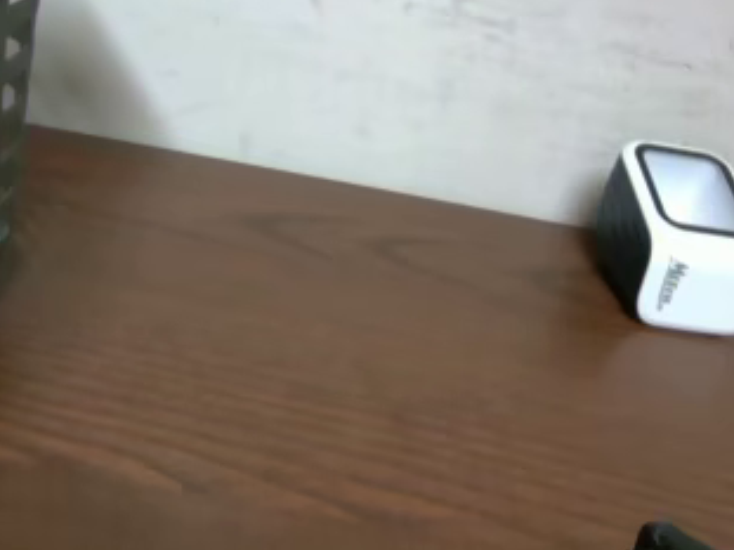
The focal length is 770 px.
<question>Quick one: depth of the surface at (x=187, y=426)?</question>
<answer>Roughly 34.4 cm.</answer>
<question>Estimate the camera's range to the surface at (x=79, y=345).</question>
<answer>Looks like 37.4 cm.</answer>
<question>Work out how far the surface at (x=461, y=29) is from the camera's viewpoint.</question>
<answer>About 56.9 cm.</answer>
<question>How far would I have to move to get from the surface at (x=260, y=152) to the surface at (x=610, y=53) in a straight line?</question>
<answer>Roughly 27.2 cm in a straight line.</answer>
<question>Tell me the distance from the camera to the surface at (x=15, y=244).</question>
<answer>It's 44.1 cm away.</answer>
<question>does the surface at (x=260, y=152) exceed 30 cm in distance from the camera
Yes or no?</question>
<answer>Yes.</answer>
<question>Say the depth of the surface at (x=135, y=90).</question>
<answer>The surface at (x=135, y=90) sits about 58.7 cm away.</answer>
